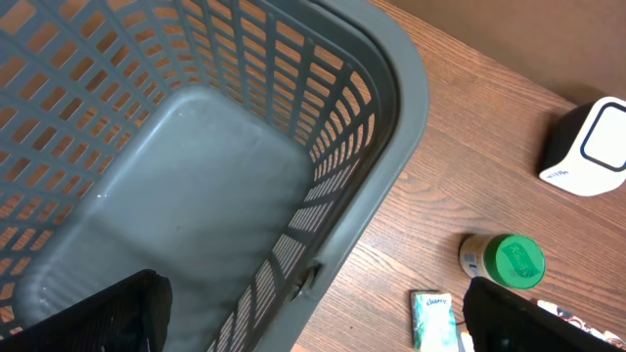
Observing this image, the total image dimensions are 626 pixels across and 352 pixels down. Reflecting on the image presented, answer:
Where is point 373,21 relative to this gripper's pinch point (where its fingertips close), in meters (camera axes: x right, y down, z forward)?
(0.038, -0.131, 0.102)

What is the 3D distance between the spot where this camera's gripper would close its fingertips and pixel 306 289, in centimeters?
7.4

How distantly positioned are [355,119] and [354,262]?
0.824ft

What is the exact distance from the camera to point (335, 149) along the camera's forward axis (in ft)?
1.085

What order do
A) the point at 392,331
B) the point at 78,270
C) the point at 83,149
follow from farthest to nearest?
the point at 392,331
the point at 78,270
the point at 83,149

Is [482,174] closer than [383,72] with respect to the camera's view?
No

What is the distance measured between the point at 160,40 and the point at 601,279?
2.239ft

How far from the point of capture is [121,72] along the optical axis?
326 mm

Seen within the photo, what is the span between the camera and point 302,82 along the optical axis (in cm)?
29.3

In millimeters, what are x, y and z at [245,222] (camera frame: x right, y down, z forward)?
(-89, 60, 417)

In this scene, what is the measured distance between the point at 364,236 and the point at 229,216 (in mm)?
191

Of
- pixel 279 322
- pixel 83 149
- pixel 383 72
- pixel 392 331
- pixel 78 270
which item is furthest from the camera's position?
pixel 392 331

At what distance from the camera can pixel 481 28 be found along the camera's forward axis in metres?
0.508

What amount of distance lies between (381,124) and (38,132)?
0.302m

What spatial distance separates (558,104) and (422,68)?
0.484 m

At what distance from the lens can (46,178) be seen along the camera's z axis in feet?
1.050

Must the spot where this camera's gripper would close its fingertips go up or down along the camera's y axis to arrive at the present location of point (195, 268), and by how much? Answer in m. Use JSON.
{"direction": "down", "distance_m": 0.083}

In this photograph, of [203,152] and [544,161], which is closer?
[203,152]

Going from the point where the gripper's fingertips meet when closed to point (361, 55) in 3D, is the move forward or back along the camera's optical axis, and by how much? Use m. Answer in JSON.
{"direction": "forward", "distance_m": 0.118}

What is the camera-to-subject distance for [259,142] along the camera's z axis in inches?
17.24

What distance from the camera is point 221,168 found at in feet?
1.402

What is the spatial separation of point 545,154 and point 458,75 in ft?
0.617

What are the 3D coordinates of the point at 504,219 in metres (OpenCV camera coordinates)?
(0.290, 0.066, 0.482)

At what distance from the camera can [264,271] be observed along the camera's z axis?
362 millimetres

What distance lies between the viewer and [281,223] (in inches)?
16.45

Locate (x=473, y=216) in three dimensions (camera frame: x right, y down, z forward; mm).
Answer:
(242, 60, 478)

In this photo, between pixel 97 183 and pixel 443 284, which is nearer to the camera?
pixel 97 183
